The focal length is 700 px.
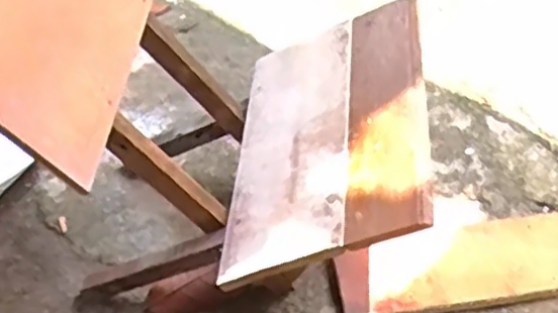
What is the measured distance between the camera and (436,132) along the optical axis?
3.447 feet

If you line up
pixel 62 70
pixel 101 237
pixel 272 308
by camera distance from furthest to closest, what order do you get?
pixel 101 237
pixel 272 308
pixel 62 70

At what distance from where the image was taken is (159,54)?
0.833 m

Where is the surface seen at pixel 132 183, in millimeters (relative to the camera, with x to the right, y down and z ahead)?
(-212, 39, 1014)

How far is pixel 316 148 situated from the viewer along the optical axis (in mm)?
750

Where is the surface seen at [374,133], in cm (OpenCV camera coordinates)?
(9.8, -2.3, 71.1)

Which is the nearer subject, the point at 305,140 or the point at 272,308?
the point at 305,140

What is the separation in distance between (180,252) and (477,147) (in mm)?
481

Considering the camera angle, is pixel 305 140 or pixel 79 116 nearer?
pixel 79 116

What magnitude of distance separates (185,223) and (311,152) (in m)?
0.270

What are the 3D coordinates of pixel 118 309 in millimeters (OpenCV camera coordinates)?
(-199, 190, 867)

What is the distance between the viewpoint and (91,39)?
2.174ft

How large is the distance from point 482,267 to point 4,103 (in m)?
0.582

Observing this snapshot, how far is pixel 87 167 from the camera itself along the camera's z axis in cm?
61.6

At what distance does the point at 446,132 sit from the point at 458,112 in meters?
0.049

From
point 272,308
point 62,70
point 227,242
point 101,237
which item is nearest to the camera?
point 62,70

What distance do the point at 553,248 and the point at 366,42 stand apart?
1.152 feet

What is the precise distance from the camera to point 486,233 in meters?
0.896

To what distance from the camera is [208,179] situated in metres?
1.033

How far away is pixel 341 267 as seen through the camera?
852mm

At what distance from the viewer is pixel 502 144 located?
1022 mm

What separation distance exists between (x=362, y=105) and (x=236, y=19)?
0.674 m

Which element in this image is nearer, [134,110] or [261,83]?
[261,83]
